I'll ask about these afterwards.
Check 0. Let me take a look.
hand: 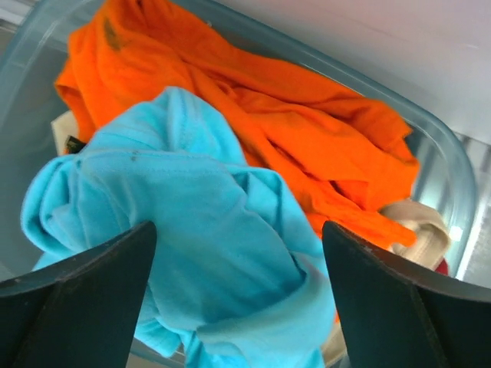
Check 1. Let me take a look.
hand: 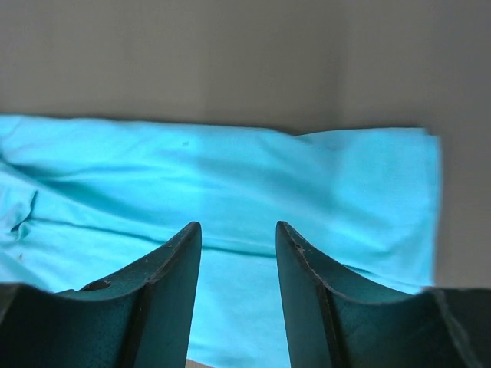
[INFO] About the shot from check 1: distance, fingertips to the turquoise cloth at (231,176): 82 mm
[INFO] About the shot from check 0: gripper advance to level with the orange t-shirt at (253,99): 96 mm
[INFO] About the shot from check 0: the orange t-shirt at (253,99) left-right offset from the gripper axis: Right by 10 mm
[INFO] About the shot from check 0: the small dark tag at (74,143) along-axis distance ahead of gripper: 84 mm
